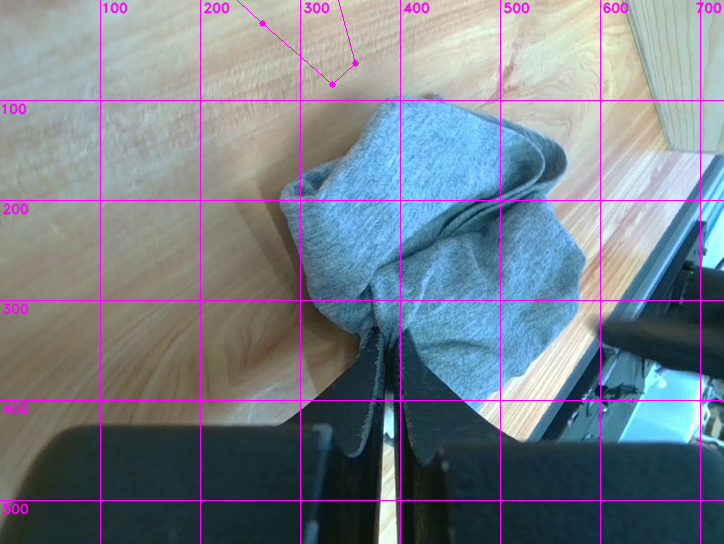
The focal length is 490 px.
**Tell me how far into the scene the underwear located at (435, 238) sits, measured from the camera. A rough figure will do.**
148 mm

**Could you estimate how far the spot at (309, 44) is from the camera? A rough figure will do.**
123 mm

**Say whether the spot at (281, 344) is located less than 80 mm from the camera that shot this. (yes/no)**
no

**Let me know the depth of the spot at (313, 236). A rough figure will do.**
118 mm

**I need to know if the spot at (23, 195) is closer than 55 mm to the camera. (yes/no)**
no

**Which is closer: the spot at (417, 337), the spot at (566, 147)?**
the spot at (417, 337)

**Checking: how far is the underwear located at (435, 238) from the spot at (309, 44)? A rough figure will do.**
64 mm

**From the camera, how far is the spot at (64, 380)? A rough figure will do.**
99 mm

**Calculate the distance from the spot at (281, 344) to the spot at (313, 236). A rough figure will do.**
36 mm

